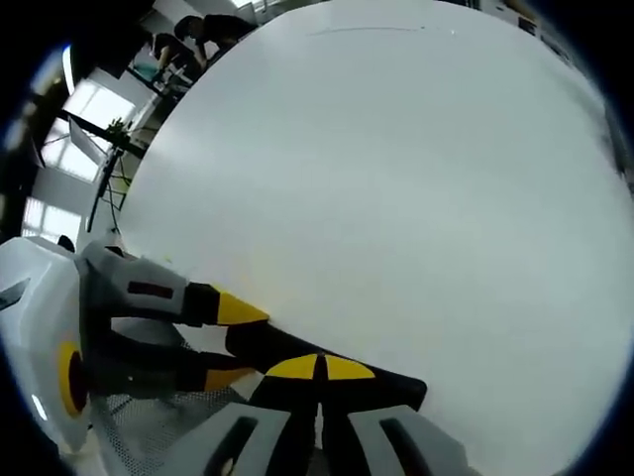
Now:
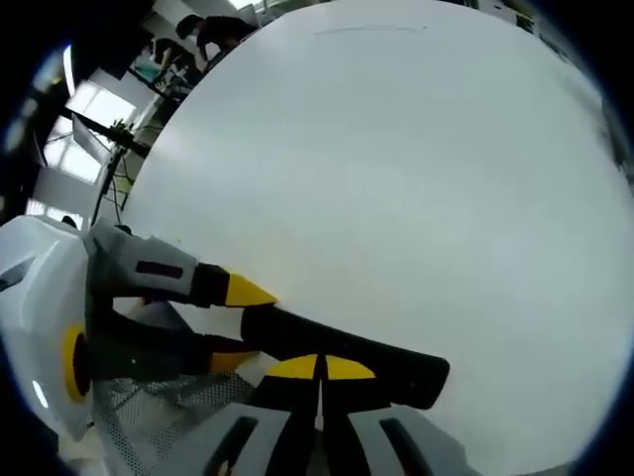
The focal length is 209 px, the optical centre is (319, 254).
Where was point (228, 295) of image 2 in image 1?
[219, 313]
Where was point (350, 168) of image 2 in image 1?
[344, 180]
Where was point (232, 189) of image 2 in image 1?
[224, 199]
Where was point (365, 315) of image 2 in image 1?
[356, 334]
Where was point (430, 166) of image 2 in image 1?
[428, 178]
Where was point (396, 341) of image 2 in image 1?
[387, 360]
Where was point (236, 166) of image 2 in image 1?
[229, 174]
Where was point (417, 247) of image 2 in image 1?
[412, 266]
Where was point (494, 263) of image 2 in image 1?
[491, 282]
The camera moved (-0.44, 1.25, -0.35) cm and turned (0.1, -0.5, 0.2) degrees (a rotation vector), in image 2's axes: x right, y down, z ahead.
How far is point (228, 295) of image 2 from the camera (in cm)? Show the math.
Match in image 1: (219, 313)
Lens distortion: too large to triangulate
Depth ≈ 12.3 cm
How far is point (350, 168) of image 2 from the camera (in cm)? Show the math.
Match in image 1: (344, 180)
Lens distortion: too large to triangulate
Depth ≈ 15.8 cm
